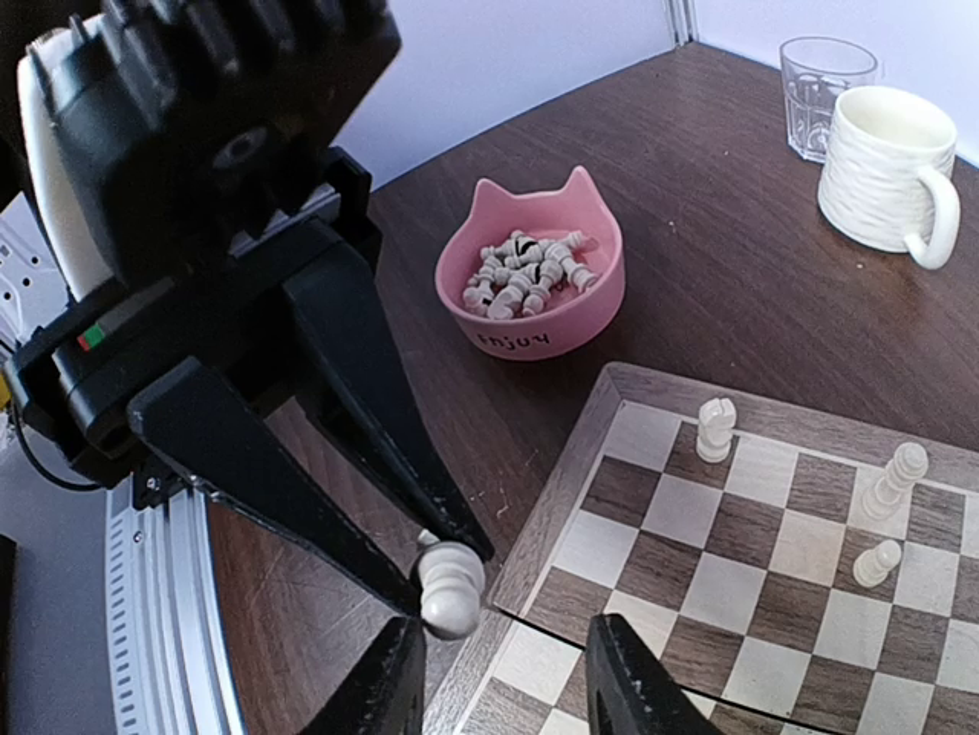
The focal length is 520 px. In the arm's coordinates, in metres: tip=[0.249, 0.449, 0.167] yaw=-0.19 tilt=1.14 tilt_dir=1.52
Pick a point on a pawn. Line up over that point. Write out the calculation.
Pawn: pixel (872, 567)
Where the gripper would land: (604, 689)
Error right in the picture: about 0.122 m
Error up in the picture: about 0.023 m
Picture right, in the arm's axes = (cos(yaw), sin(yaw)) = (cos(-0.19), sin(-0.19)) = (0.982, -0.189)
Picture up, in the arm's axes = (-sin(yaw), cos(yaw)) = (0.189, 0.982)
Move = error right * picture right + error up * picture up = 0.122 * (0.982, -0.189) + 0.023 * (0.189, 0.982) = (0.124, 0.000) m
Target = tip + move = (0.249, 0.449) + (0.124, 0.000) = (0.373, 0.449) m
Distance to move = sqrt(0.124^2 + 0.000^2) = 0.124 m
Already lined up (within 0.02 m)? 0.124 >= 0.02, so no
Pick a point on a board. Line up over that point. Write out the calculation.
Board: pixel (725, 559)
Where the gripper would land: (604, 689)
Error right in the picture: about 0.060 m
Error up in the picture: about 0.046 m
Picture right, in the arm's axes = (cos(yaw), sin(yaw)) = (cos(-0.19), sin(-0.19)) = (0.982, -0.189)
Picture up, in the arm's axes = (-sin(yaw), cos(yaw)) = (0.189, 0.982)
Move = error right * picture right + error up * picture up = 0.060 * (0.982, -0.189) + 0.046 * (0.189, 0.982) = (0.068, 0.034) m
Target = tip + move = (0.249, 0.449) + (0.068, 0.034) = (0.317, 0.483) m
Distance to move = sqrt(0.068^2 + 0.034^2) = 0.076 m
Already lined up (within 0.02 m)? 0.076 >= 0.02, so no
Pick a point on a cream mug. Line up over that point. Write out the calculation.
Cream mug: pixel (889, 195)
Where the gripper would land: (604, 689)
Error right in the picture: about 0.233 m
Error up in the picture: about 0.228 m
Picture right, in the arm's axes = (cos(yaw), sin(yaw)) = (cos(-0.19), sin(-0.19)) = (0.982, -0.189)
Picture up, in the arm's axes = (-sin(yaw), cos(yaw)) = (0.189, 0.982)
Move = error right * picture right + error up * picture up = 0.233 * (0.982, -0.189) + 0.228 * (0.189, 0.982) = (0.272, 0.180) m
Target = tip + move = (0.249, 0.449) + (0.272, 0.180) = (0.521, 0.629) m
Distance to move = sqrt(0.272^2 + 0.180^2) = 0.326 m
Already lined up (within 0.02 m)? 0.326 >= 0.02, so no
